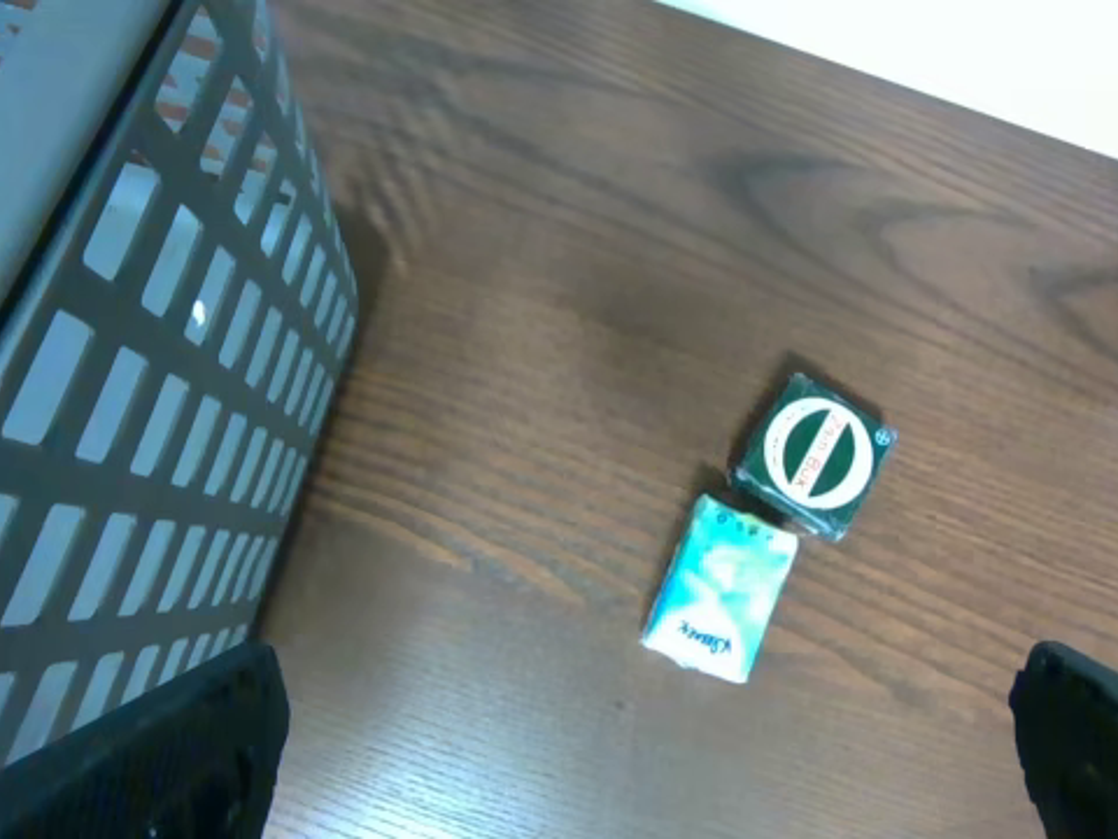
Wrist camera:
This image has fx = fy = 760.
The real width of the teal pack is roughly 5 cm.
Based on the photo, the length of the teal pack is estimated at 7 cm.
